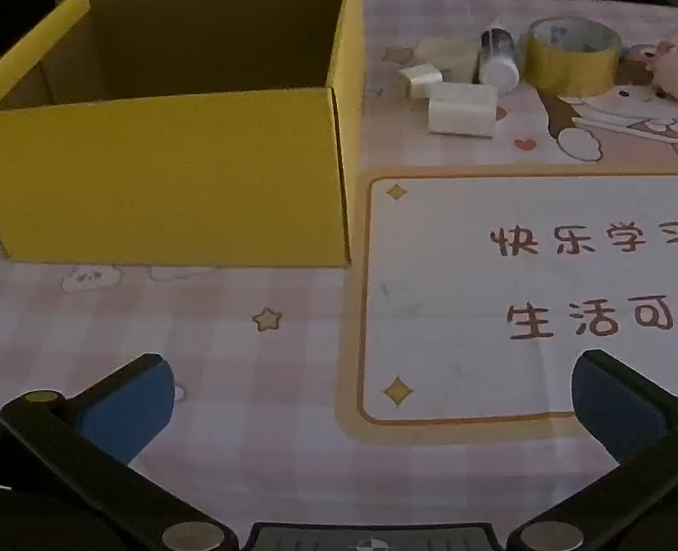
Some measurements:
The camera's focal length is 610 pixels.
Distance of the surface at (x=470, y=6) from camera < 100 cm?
Yep
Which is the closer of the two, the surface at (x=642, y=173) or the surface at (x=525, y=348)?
The surface at (x=525, y=348)
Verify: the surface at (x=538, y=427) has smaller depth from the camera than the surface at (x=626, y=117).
Yep
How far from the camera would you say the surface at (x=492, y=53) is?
Approx. 47.8 cm
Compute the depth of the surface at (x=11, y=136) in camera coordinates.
Approx. 30.9 cm
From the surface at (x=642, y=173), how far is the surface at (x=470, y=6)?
Approx. 32.8 cm
